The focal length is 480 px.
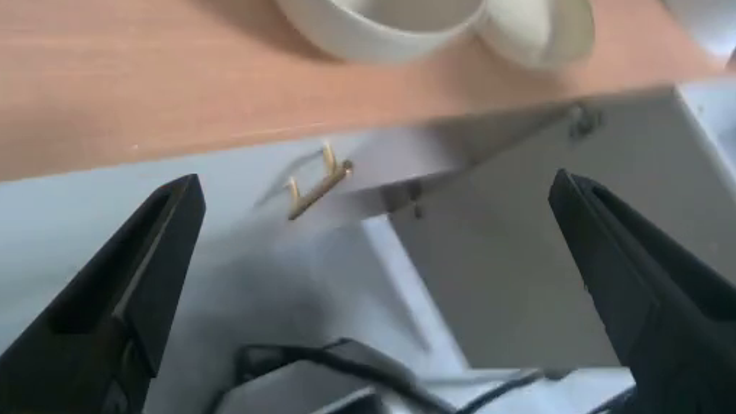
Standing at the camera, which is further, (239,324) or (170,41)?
(239,324)

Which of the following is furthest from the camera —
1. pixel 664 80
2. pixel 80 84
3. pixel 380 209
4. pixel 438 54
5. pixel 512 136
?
pixel 380 209

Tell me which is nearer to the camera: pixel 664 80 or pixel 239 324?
pixel 664 80

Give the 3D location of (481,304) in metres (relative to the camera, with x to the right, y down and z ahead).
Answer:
(0.244, 0.211, 1.031)

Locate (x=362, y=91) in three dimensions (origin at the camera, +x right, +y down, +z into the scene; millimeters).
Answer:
(-4, -80, 329)

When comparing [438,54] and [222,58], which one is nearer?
[222,58]

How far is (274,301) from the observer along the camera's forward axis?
105.1 centimetres

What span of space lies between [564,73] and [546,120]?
1.004 ft

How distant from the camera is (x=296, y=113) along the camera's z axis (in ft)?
0.973

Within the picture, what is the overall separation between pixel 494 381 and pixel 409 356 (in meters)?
0.274

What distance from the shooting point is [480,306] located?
1033 mm

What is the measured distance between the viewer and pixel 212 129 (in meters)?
0.267

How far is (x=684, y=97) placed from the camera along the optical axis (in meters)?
0.572

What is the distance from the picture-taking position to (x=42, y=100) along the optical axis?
231 mm

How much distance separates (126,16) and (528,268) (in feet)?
2.555

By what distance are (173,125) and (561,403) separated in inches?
53.91

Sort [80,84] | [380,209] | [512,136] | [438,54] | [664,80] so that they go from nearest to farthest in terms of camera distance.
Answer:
1. [80,84]
2. [438,54]
3. [664,80]
4. [512,136]
5. [380,209]

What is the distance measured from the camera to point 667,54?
1.839 ft

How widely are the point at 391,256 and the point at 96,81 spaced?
1031 millimetres

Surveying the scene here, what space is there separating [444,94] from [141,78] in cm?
21.5

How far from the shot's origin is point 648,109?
0.617 m

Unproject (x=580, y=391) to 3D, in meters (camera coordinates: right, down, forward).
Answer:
(0.601, 0.525, 1.358)

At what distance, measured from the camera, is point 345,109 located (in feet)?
1.038
